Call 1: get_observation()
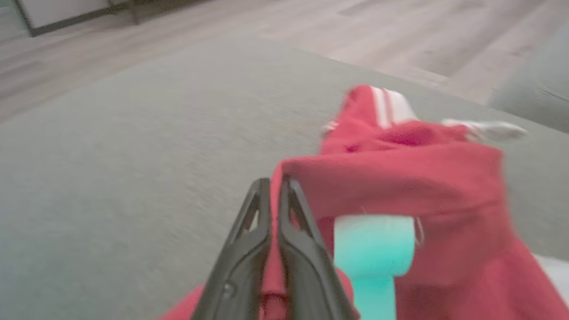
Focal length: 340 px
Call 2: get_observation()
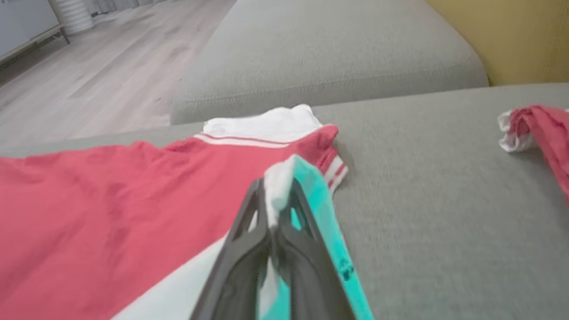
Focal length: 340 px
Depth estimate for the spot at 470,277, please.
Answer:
20.1 cm
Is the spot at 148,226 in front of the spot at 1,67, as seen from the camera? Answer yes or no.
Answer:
yes
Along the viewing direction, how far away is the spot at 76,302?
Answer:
21.8 cm
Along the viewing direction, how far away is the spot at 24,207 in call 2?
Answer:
31.4 cm
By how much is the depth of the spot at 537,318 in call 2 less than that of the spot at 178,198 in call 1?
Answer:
7.9 cm
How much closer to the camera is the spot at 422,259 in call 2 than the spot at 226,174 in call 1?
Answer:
5.8 cm
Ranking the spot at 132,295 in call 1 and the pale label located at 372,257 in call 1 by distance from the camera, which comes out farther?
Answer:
the spot at 132,295 in call 1
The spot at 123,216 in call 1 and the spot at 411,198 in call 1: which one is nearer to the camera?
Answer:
the spot at 411,198 in call 1
